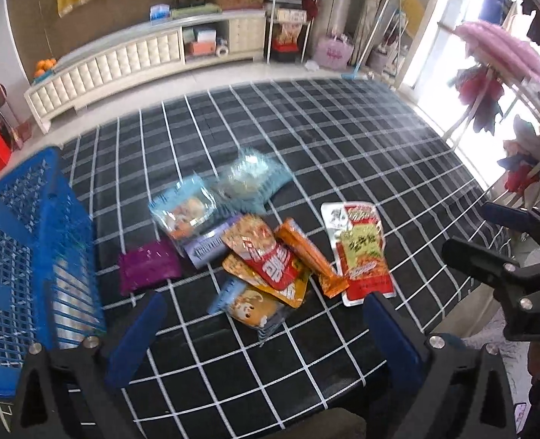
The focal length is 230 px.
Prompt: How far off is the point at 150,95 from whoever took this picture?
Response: The camera depth at the point at 150,95 is 114.1 cm.

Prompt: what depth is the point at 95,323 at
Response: Seen from the camera, the point at 95,323 lies at a depth of 18.0 cm.

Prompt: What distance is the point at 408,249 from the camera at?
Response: The point at 408,249 is at a depth of 29.1 cm.

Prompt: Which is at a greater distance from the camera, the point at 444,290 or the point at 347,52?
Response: Checking the point at 444,290 against the point at 347,52, the farther from the camera turns out to be the point at 347,52.

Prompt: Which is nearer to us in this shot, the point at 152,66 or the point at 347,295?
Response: Between the point at 152,66 and the point at 347,295, the lens is nearest to the point at 347,295.

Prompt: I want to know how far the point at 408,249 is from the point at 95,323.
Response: Straight-line distance, the point at 408,249 to the point at 95,323: 40.7 cm.

